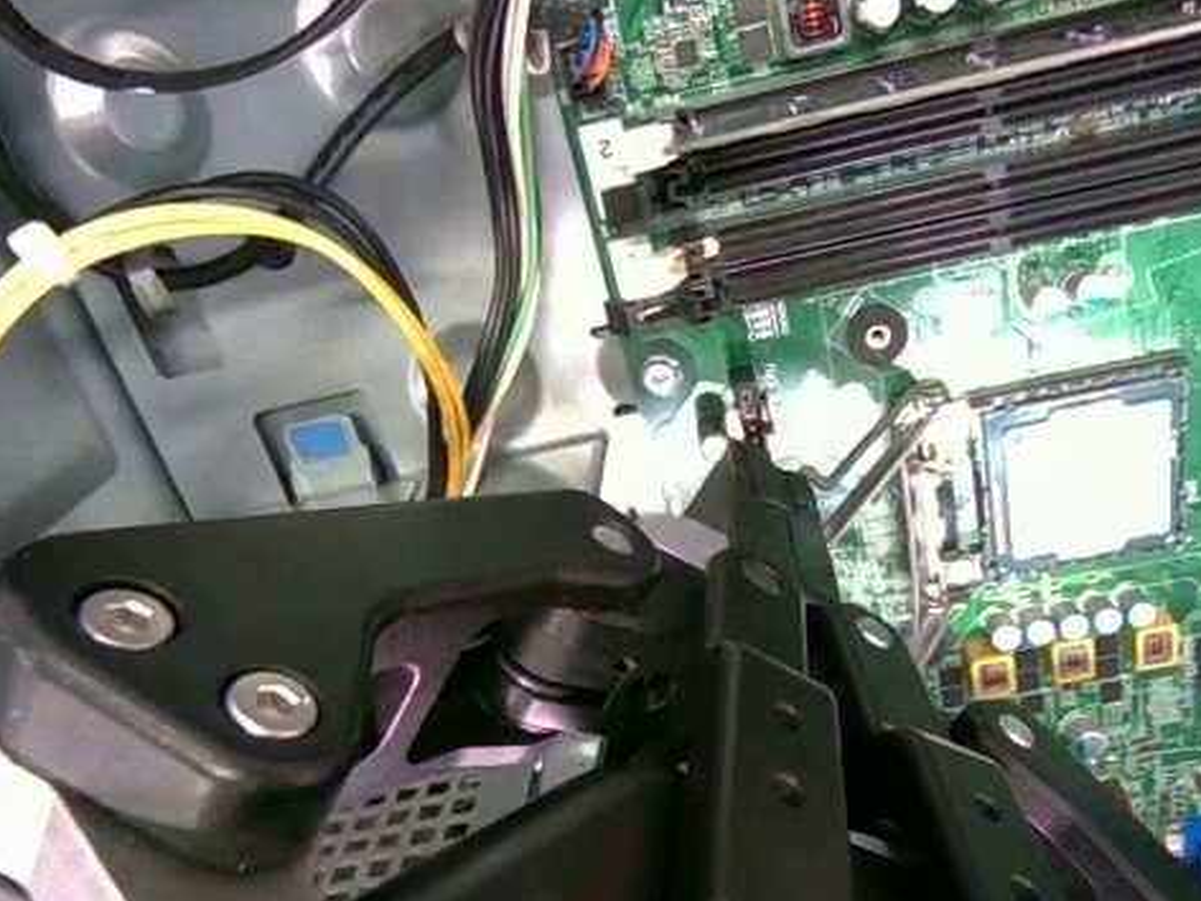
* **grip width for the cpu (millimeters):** 39
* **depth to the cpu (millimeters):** 206
